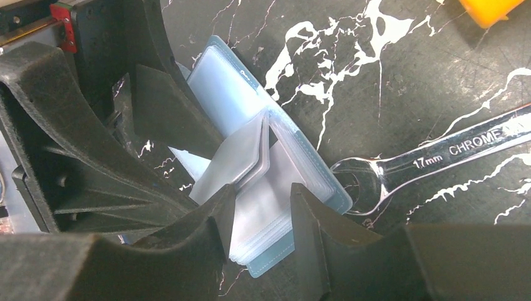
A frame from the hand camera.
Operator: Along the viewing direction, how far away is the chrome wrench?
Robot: roughly 15.4 cm
